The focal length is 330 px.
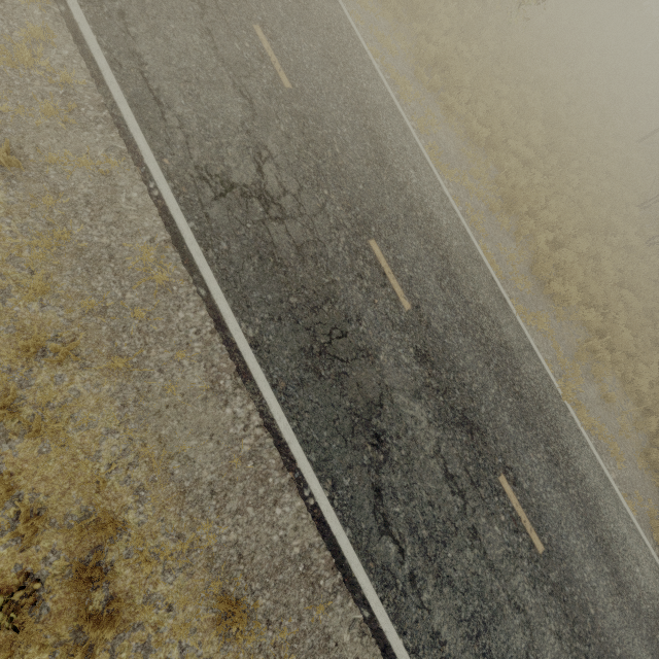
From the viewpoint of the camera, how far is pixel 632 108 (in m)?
19.8

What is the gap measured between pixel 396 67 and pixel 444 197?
4.88 metres

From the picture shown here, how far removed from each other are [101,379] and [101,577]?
8.10 ft

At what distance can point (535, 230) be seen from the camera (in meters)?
10.8

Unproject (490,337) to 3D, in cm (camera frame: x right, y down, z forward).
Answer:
(407, 19, 831)

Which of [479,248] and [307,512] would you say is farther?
[479,248]

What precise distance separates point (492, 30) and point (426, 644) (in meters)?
20.7

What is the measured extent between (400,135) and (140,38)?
247 inches

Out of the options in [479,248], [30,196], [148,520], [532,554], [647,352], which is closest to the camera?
[148,520]

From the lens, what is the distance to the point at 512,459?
738cm

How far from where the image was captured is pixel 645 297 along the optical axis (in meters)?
13.2

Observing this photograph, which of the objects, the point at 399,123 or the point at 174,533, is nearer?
the point at 174,533

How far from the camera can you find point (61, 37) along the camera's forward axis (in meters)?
5.90

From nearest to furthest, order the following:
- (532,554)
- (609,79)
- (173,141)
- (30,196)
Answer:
(30,196), (173,141), (532,554), (609,79)

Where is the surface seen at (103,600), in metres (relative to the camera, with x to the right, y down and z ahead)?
(-2.81, 3.37, 4.09)

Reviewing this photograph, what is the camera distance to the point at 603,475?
881cm

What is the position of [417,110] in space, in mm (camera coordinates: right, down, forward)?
(2745, -6822, 10273)

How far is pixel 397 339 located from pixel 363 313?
93cm

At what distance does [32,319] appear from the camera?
4586 mm

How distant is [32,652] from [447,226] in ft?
34.7

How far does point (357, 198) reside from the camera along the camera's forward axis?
7.62 meters

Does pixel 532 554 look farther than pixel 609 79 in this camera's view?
No

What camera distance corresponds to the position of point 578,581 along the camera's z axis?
7188mm
